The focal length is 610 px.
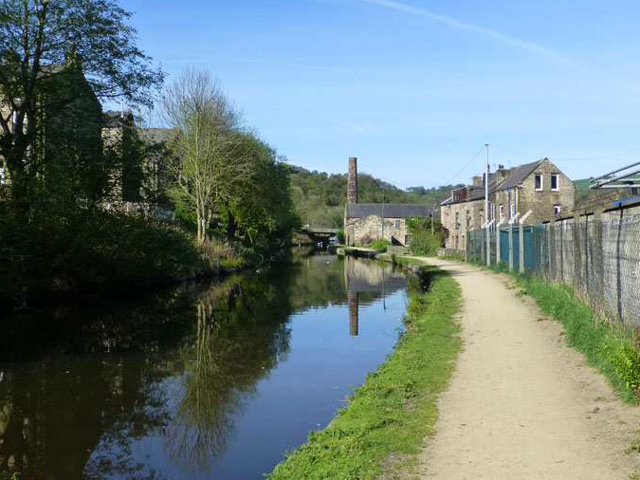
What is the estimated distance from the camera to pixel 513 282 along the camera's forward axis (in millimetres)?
22368

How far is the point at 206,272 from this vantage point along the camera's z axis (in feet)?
101

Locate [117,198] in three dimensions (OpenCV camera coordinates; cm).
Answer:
(-705, -143, 2116)

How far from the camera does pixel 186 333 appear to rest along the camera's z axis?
15407 mm

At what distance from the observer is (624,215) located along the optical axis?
8.57m

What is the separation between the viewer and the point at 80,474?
6.77 meters

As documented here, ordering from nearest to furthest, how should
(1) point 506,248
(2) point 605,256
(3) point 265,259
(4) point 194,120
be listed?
(2) point 605,256 < (1) point 506,248 < (4) point 194,120 < (3) point 265,259

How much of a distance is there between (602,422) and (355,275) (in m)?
30.4

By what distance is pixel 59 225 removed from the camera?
743 inches

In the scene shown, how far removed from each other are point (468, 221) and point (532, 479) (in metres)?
45.3

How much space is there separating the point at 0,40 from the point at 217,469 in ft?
51.3

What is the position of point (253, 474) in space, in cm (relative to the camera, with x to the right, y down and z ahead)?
(-74, 261, 686)

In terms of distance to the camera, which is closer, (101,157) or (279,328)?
(279,328)

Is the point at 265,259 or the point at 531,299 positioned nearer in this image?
the point at 531,299

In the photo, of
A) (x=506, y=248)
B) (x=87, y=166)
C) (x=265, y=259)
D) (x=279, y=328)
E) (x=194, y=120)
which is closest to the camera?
(x=279, y=328)

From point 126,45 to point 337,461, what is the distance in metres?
18.1

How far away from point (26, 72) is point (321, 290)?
585 inches

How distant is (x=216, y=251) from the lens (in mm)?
33860

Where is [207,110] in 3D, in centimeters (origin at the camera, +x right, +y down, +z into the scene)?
(-671, -769, 3617)

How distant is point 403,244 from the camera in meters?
79.0

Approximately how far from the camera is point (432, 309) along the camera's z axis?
16088 mm

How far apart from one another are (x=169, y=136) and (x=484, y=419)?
33.1 metres
